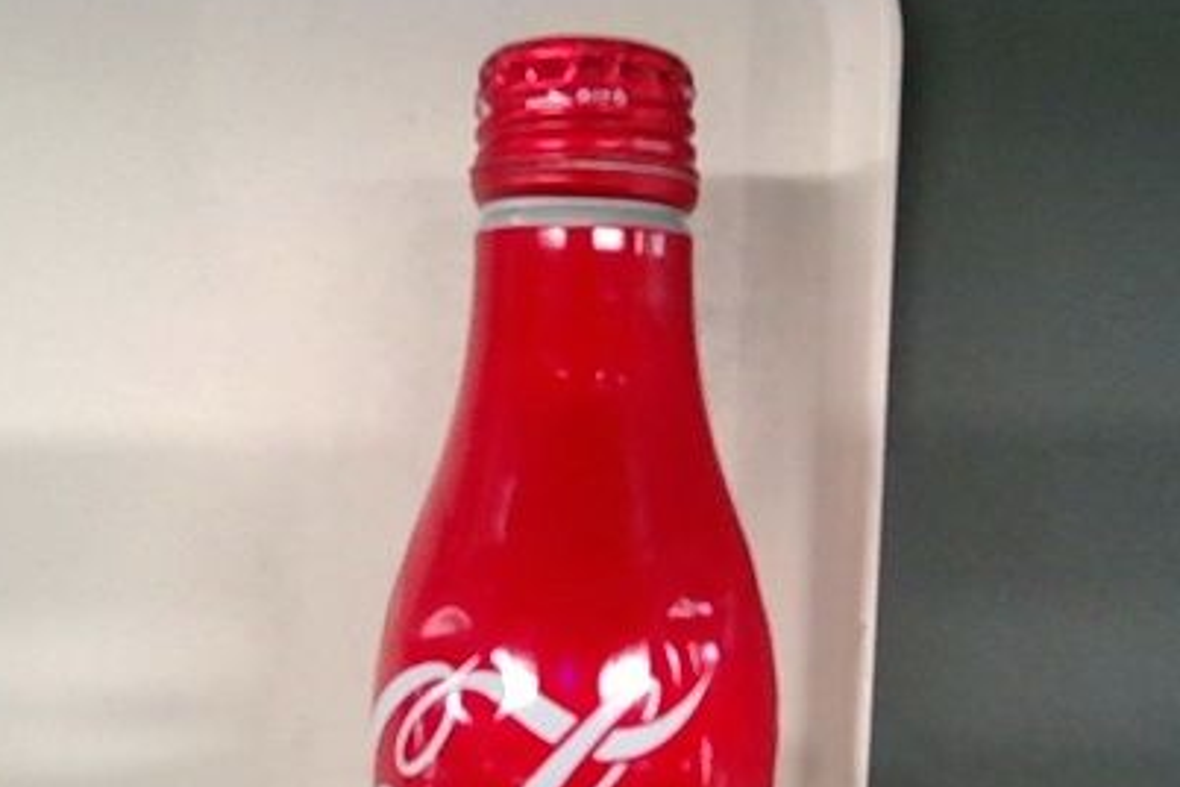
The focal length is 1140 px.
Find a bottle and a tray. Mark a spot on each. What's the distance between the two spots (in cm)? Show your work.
Bottle: at (576, 676), depth ≈ 11.8 cm
Tray: at (74, 110), depth ≈ 19.6 cm
Difference across the image ≈ 12.5 cm
Depth difference = 19.6 - 11.8 = 7.8 cm
Total distance = sqrt(difference across the image^2 + depth difference^2) = sqrt(12.5^2 + 7.8^2) = 14.7 cm
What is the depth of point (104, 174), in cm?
19.7
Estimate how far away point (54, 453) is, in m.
0.204
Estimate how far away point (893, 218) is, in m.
0.201
